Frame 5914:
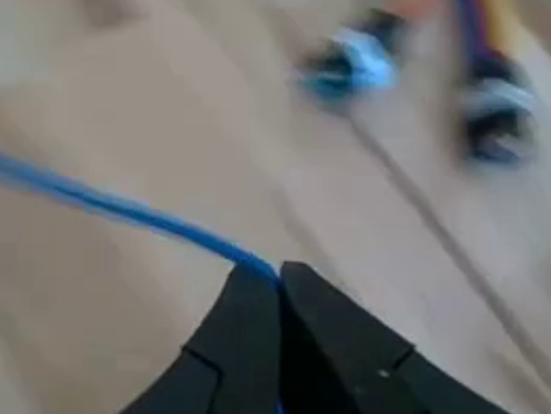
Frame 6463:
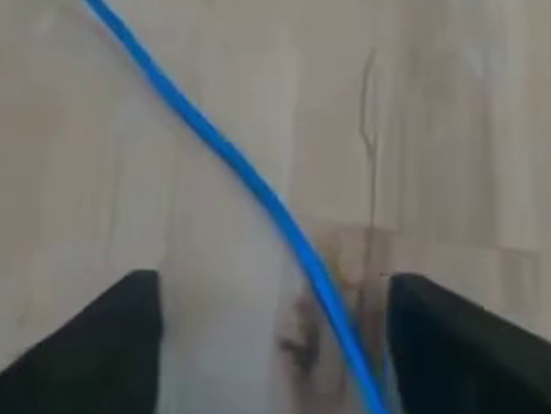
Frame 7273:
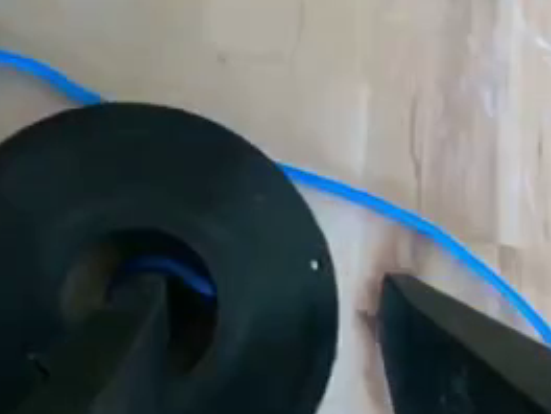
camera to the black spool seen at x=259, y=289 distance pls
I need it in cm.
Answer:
10.9 centimetres
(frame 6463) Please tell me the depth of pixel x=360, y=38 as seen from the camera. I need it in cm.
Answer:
12.1 centimetres
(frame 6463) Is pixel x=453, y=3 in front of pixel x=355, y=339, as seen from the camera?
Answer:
nope
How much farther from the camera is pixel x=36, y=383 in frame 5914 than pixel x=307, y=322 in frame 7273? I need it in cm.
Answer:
3.7 centimetres
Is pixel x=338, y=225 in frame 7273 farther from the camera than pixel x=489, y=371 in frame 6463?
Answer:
yep
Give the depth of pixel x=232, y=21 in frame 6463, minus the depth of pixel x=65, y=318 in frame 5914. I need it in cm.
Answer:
-3.8 centimetres
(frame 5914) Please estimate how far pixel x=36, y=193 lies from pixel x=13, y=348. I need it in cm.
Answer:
3.9 centimetres
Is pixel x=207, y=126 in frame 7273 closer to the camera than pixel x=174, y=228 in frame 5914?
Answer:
yep
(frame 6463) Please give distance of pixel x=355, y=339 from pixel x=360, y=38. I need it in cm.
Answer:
5.3 centimetres
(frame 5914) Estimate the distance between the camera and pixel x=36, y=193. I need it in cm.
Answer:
16.7 centimetres
